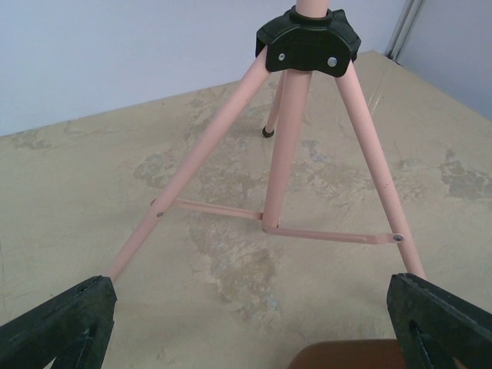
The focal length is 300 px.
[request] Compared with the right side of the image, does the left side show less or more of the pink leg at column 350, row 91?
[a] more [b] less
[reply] [b] less
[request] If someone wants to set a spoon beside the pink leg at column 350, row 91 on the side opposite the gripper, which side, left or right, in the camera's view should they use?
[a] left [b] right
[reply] [b] right
